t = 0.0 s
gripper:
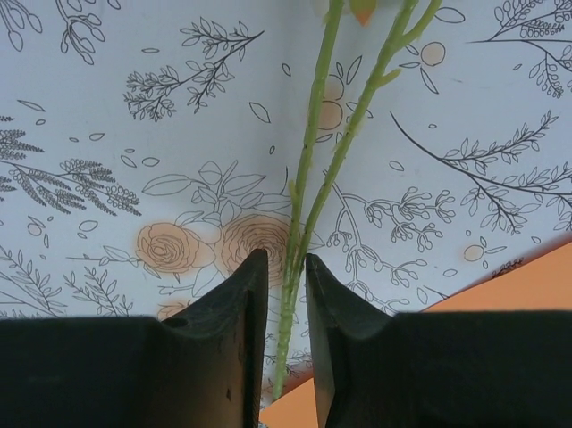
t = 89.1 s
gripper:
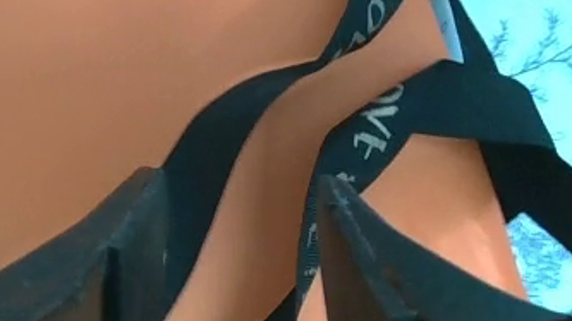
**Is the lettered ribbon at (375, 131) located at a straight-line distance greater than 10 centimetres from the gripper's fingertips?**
No

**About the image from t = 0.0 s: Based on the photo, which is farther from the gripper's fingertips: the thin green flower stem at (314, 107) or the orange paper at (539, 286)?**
orange paper

